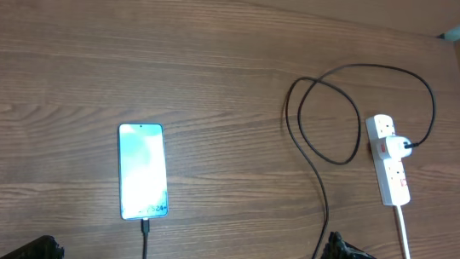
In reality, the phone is 75 millimetres wide.
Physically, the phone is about 156 millimetres in length.
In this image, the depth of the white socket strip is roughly 606 millimetres.
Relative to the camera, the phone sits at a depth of 463 millimetres.
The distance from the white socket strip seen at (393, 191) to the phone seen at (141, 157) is 553 millimetres.
